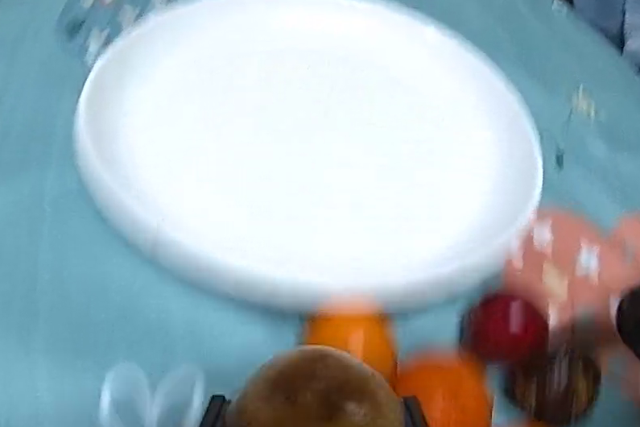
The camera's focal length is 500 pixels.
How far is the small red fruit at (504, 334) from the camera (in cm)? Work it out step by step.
True span: about 3.0 cm
Endpoints: (504, 292), (504, 362)
Span in the image = 362 - 292 = 70 px
Depth = focal length * true span / span in the image = 500 * 3.0 / 70 = 21.4 cm
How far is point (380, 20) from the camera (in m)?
0.315
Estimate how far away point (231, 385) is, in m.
0.195
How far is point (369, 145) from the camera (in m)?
0.273
